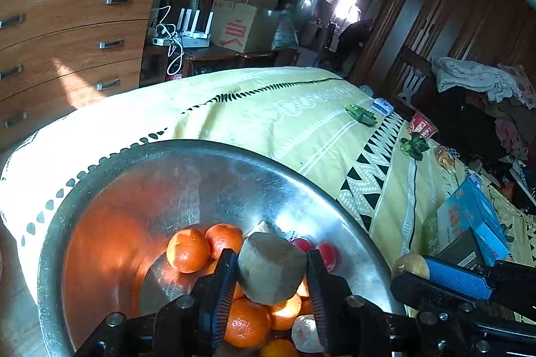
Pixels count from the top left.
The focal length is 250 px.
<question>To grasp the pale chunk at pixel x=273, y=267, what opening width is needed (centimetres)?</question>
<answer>Somewhere near 3.3 cm.</answer>
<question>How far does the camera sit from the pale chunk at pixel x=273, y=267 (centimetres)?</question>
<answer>About 10.0 cm from the camera.</answer>
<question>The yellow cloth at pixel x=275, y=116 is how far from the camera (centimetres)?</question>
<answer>Approximately 51.5 cm.</answer>
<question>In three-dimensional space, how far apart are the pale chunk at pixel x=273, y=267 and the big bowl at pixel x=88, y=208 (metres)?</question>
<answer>They're about 0.123 m apart.</answer>
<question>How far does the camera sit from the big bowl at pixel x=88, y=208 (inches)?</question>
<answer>About 4.9 in from the camera.</answer>
